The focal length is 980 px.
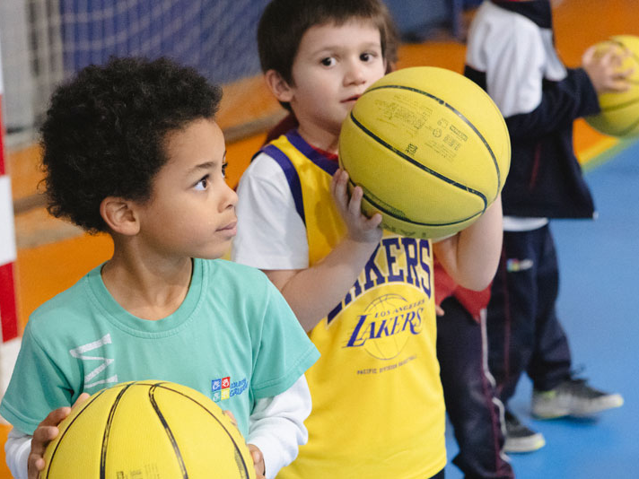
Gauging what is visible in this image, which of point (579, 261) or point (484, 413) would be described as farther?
point (579, 261)

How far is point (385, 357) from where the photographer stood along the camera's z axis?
78.0 inches

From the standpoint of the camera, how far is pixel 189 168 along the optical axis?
1.54 m

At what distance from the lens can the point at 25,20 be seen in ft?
19.3

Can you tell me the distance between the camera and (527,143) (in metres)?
3.12

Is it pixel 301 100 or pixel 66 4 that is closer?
pixel 301 100

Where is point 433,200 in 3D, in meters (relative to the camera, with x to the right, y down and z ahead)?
(0.21, -0.07, 1.81)

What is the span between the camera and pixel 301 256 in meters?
1.95

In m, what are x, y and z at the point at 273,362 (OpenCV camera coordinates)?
(-0.08, 0.21, 1.65)

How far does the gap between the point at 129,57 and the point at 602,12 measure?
33.8 feet

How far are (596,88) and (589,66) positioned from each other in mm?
80

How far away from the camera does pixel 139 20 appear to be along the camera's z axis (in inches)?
262

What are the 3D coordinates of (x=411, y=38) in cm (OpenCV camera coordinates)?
(89, -195, 946)

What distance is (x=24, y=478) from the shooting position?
1496 mm

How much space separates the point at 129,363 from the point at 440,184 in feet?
2.16

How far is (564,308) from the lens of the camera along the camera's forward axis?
4338 millimetres

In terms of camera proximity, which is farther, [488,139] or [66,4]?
[66,4]

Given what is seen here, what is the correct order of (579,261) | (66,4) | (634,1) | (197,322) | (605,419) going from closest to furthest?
1. (197,322)
2. (605,419)
3. (579,261)
4. (66,4)
5. (634,1)

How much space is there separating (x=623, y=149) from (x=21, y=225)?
400 centimetres

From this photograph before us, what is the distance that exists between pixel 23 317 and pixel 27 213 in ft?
4.29

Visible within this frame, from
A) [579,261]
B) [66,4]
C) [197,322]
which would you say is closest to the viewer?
[197,322]

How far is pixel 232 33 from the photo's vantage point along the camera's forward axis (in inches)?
285

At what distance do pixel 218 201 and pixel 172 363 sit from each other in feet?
0.88
